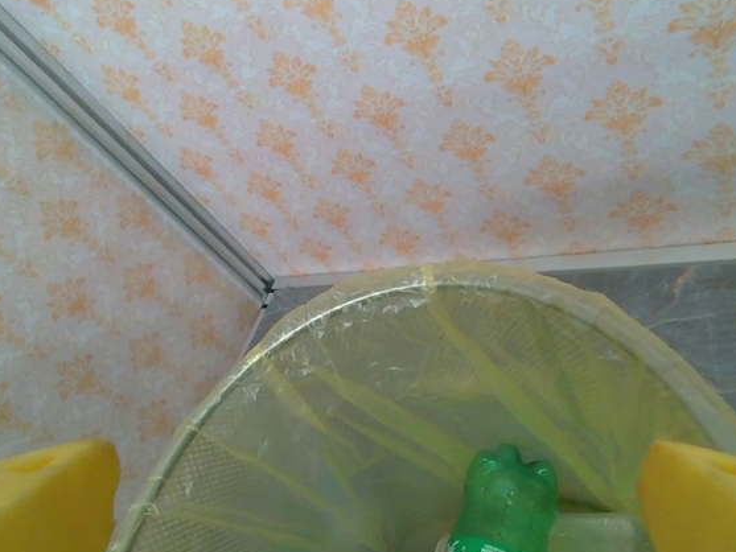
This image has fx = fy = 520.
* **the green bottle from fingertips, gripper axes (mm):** right by 74, down by 208, forward by 147
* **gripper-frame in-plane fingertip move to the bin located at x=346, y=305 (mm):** left by 17, down by 59
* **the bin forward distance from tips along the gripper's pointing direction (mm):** 161
